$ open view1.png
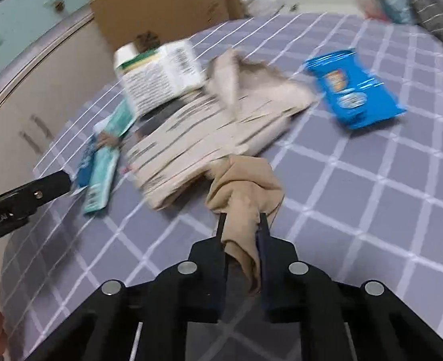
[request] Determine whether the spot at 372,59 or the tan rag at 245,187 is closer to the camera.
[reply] the tan rag at 245,187
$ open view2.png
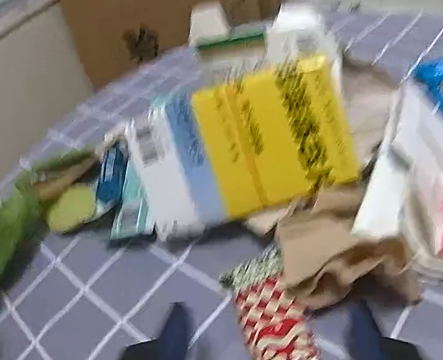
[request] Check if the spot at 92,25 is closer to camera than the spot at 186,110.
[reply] no
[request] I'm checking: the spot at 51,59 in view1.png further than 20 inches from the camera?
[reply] yes
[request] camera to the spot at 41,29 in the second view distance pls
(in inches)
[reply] 35.5 inches
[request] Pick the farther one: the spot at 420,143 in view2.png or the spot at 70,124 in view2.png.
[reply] the spot at 70,124 in view2.png
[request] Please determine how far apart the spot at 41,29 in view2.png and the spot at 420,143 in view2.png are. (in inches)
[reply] 40.2 inches
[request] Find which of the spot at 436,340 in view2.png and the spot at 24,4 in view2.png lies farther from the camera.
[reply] the spot at 24,4 in view2.png
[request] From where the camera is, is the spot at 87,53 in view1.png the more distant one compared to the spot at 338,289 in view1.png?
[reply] yes
